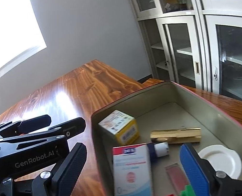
Distance from camera to the white-blue box at (132, 175): does it exceed 15in?
(1) No (2) Yes
Answer: 1
what depth is the point at (214, 98) at
(1) 15.0in (2) 28.0in (3) 52.3in
Answer: 2
Tell me if the point at (151, 39) is nearer to the camera than 30in.
(1) No (2) Yes
Answer: 1
Out of the point at (201, 42) and the point at (70, 46), which one is the farther away?
(1) the point at (70, 46) (2) the point at (201, 42)
Answer: 1
